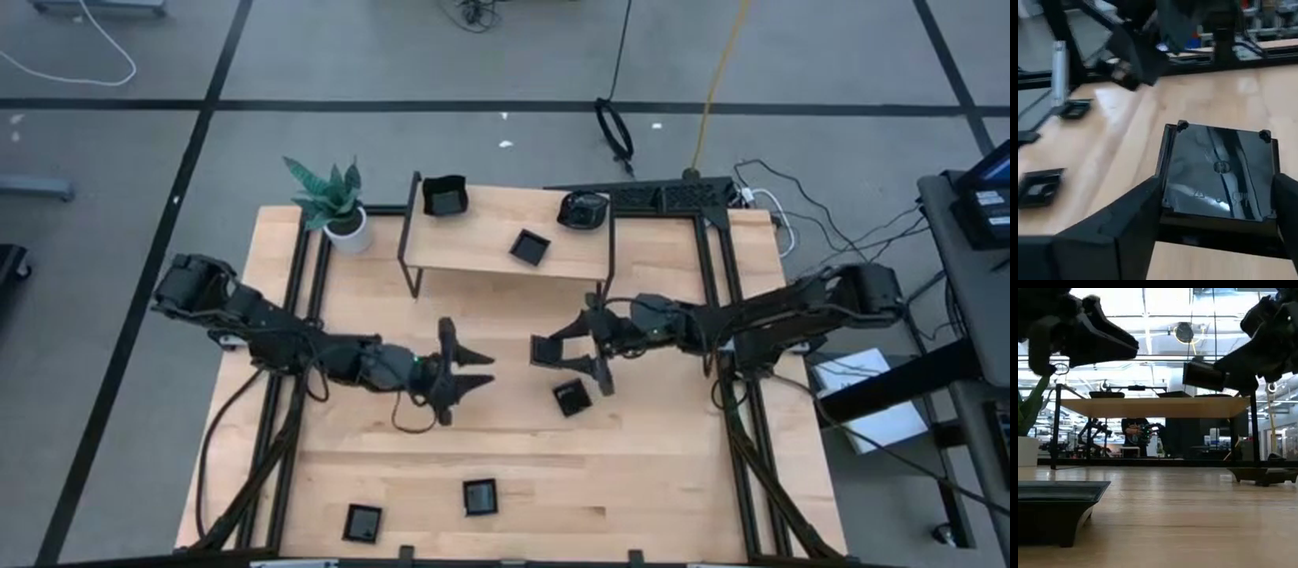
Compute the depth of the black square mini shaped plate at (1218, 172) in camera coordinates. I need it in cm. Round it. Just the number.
11
